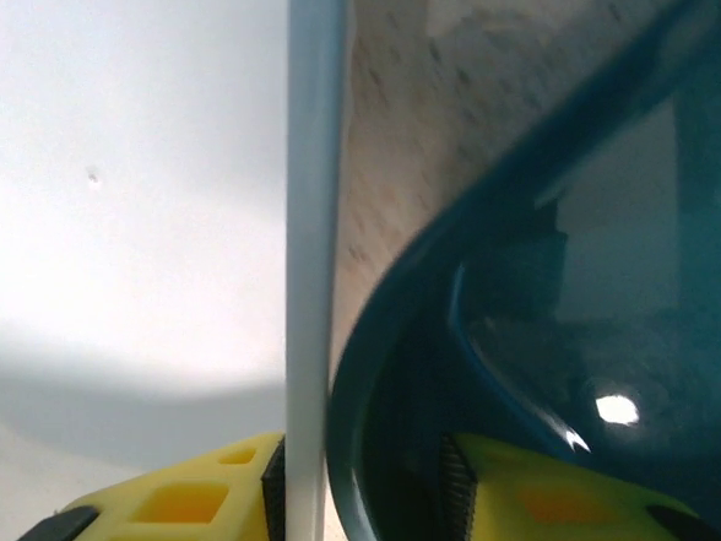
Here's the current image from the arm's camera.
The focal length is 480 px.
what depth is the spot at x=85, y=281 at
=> About 5.7in.
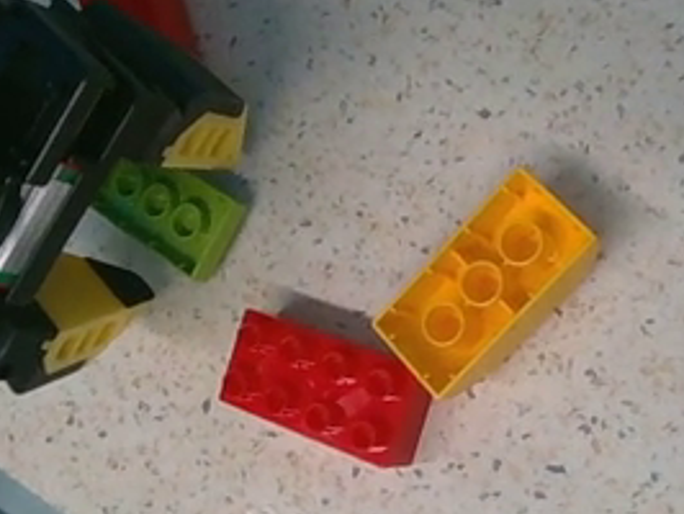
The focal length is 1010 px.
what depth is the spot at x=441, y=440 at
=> About 12.1in.
